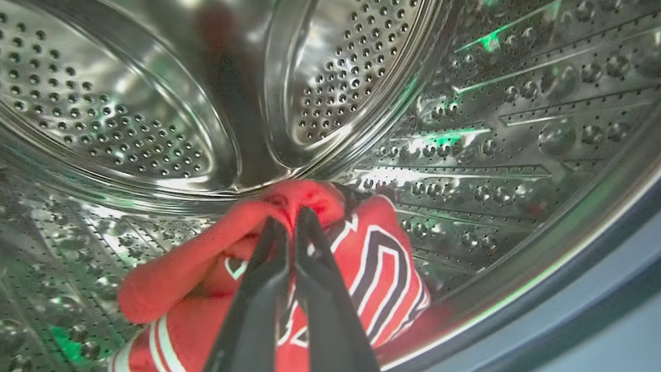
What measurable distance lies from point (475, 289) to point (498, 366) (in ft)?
0.158

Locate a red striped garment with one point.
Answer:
[357, 266]

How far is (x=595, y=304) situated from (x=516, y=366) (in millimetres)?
49

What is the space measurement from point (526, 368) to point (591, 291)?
0.051m

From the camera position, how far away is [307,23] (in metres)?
0.348

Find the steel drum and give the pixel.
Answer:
(75, 120)

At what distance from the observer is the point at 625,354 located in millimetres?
146

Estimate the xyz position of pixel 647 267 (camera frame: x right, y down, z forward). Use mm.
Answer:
(143, 37, 153)

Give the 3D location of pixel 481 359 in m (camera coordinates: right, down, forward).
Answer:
(0.084, 0.097, 0.186)

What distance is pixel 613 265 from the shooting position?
0.164 meters

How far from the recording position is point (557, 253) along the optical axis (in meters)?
0.190

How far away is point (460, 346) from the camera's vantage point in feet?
0.643

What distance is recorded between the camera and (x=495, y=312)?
0.648 ft

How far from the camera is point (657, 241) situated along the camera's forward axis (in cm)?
15.0

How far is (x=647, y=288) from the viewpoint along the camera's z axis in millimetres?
148
